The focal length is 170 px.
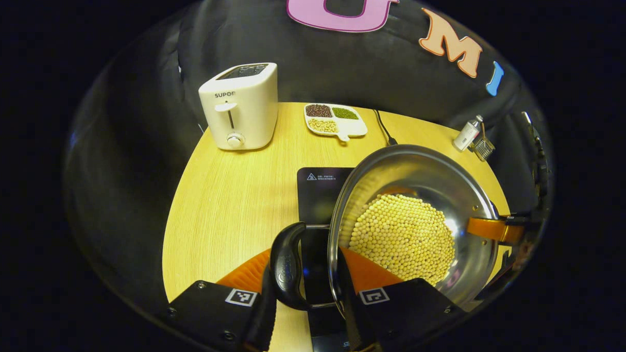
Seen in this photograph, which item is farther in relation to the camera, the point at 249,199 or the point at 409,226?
the point at 249,199

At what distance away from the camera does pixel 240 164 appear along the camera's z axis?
291 mm

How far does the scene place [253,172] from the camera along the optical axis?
28.5 centimetres

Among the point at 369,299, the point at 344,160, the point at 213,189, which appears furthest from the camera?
the point at 344,160

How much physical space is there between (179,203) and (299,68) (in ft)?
1.502

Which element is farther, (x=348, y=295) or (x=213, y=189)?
(x=213, y=189)

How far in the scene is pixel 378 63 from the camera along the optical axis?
0.334m

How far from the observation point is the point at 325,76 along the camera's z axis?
0.383m

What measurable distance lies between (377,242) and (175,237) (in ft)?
0.992

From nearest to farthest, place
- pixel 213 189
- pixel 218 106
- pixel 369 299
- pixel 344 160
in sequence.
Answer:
pixel 369 299 → pixel 218 106 → pixel 213 189 → pixel 344 160

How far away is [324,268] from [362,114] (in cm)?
48.3

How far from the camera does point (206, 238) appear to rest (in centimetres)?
19.6

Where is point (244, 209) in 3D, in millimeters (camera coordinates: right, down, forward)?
(-107, 59, 238)

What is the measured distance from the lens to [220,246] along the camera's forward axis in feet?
0.635

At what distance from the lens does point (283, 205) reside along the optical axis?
25.2 centimetres

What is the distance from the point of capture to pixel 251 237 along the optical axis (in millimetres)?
211

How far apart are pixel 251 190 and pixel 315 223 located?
5.14 inches

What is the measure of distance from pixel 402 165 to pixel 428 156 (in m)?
0.041

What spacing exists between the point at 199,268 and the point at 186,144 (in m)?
0.487

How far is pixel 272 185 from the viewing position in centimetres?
27.3

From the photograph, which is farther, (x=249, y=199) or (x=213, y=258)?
(x=249, y=199)

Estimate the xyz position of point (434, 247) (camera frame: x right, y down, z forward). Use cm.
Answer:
(17.0, 11.0, 16.2)

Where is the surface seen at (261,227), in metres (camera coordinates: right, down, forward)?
(-0.075, 0.086, 0.225)
